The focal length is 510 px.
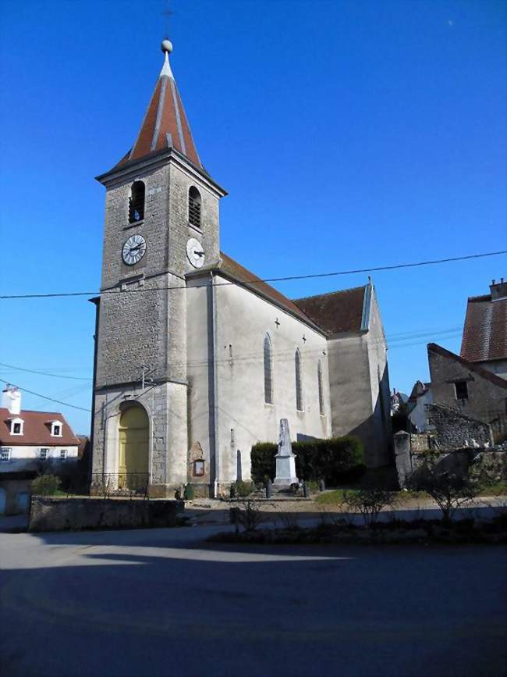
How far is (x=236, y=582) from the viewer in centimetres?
662

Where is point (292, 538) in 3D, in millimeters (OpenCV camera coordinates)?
(708, 3589, 9180)

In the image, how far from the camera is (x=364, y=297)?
3544cm

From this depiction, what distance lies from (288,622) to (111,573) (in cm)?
368

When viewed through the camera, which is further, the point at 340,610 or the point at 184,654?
the point at 340,610

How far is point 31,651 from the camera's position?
4559mm

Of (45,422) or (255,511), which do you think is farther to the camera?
(45,422)

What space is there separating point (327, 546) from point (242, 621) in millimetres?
4077

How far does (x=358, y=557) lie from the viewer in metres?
7.78

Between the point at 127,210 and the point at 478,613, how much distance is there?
76.4 feet

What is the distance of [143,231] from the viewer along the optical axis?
23.8 metres

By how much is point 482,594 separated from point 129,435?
1858 centimetres

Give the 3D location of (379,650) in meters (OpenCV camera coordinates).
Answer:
(1.03, 2.55, 4.18)

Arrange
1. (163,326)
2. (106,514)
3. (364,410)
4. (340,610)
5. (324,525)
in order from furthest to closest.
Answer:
(364,410) > (163,326) > (106,514) > (324,525) > (340,610)

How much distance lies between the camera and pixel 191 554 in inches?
349

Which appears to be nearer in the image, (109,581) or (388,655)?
(388,655)

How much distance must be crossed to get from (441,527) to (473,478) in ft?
30.5

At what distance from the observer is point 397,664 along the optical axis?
3.91 metres

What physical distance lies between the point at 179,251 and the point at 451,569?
19.1 m

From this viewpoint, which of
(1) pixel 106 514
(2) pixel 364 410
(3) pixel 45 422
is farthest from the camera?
(3) pixel 45 422

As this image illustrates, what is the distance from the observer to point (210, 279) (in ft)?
73.6

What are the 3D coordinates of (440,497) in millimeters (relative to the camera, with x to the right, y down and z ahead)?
(3604, 3055, 9852)

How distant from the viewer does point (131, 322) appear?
23.0 metres
